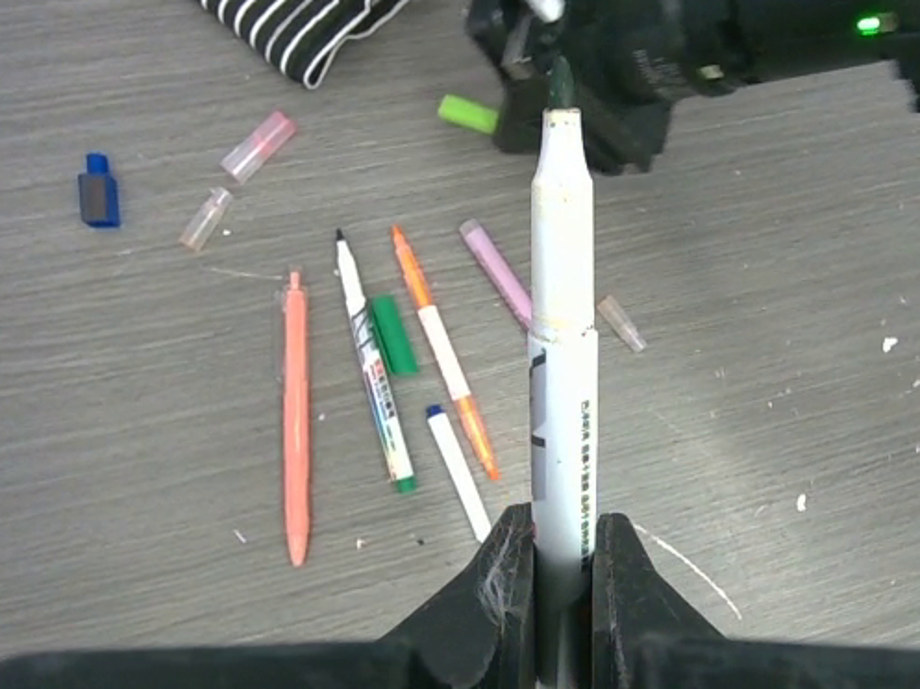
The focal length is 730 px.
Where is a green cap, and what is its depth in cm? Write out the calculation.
Position in the image: (385, 315)
Edge pixels: (378, 296), (405, 375)
Apparent size = sqrt((405 - 378)^2 + (375 - 296)^2) = 83 px
Physical size: about 4.1 cm
Depth = focal length * physical size / apparent size = 730 * 4.1 / 83 = 36.1 cm
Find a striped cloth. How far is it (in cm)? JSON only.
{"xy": [298, 25], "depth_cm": 34.5}
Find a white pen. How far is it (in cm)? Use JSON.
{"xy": [561, 338], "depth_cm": 9.9}
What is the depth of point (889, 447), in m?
0.414
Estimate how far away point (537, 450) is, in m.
0.107
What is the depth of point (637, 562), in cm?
11.0
